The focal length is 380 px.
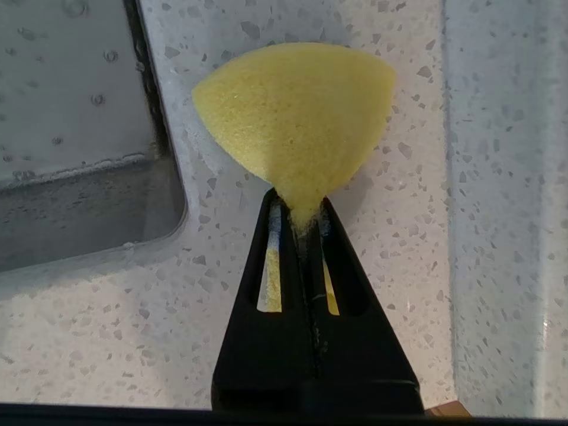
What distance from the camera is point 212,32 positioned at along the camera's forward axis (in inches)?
5.67

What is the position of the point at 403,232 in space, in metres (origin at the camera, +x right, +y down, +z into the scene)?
(0.054, 0.009, 0.179)

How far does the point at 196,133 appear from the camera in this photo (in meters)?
0.150

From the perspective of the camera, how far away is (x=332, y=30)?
15.3 cm

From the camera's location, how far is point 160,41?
14.0cm

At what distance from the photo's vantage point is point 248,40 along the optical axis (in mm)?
148

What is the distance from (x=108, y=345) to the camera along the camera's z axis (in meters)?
0.154

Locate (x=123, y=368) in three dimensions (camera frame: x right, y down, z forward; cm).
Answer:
(-6.8, 6.6, 15.6)

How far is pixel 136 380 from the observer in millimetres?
158

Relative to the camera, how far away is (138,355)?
15.6 cm

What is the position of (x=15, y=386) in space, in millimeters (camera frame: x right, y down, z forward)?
(-109, 70, 145)

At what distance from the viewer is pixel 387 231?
0.173 meters
